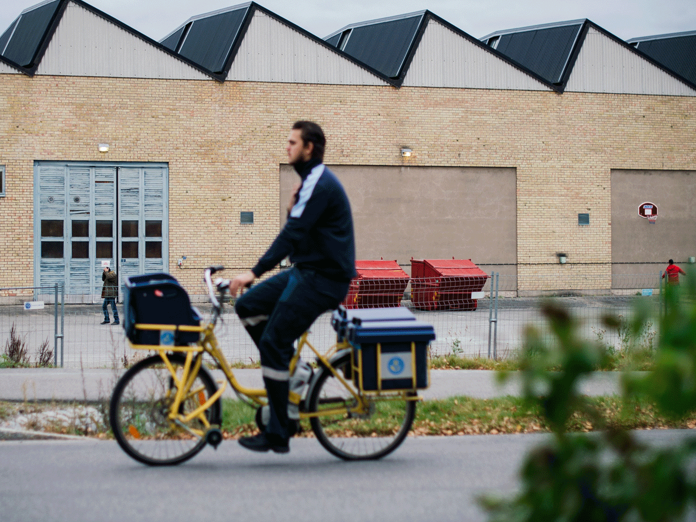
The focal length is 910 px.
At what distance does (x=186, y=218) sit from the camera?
1048 inches

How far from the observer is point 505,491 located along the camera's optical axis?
18.3 ft

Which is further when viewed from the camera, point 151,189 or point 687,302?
point 151,189

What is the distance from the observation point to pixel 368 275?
24192 millimetres

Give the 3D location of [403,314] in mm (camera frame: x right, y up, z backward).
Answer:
(395, -382, -6585)

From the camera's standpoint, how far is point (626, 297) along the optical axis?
2752 centimetres

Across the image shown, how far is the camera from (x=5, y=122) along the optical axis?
25312 millimetres

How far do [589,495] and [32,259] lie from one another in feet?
83.9

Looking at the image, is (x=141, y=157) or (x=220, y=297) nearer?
(x=220, y=297)

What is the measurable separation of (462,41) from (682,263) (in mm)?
10032

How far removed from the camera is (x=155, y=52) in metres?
26.3

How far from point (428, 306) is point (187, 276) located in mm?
7669

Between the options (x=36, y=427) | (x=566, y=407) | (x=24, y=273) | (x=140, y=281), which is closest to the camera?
(x=566, y=407)

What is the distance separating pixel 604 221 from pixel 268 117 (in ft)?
37.6

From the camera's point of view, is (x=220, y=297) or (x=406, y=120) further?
(x=406, y=120)

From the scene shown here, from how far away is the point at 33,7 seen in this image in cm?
2970

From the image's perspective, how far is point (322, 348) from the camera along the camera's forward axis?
38.1 feet

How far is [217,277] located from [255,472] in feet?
61.7

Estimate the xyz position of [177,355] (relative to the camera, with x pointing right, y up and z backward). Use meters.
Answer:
(-1.14, -0.63, -6.10)

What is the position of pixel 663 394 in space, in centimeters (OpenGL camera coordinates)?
(61, -26, -179)

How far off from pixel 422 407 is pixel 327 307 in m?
2.65

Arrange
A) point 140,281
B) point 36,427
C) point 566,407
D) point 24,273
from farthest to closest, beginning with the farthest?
1. point 24,273
2. point 36,427
3. point 140,281
4. point 566,407

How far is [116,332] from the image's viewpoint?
17173 mm
